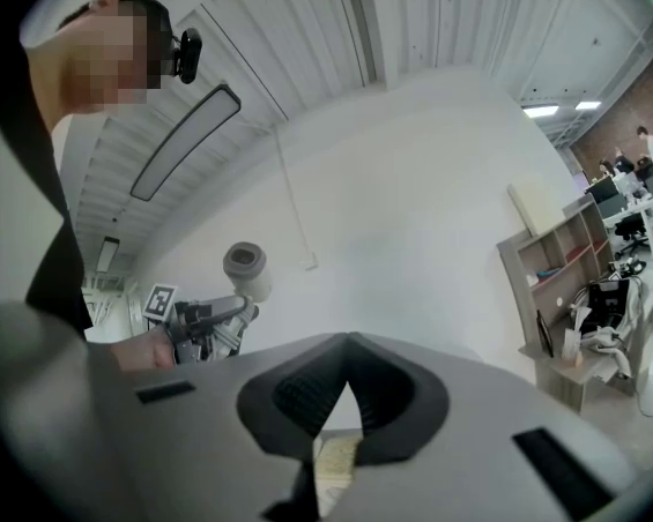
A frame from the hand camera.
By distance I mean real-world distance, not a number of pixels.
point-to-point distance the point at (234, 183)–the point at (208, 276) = 85cm
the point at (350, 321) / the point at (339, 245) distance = 44cm
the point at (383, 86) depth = 100cm
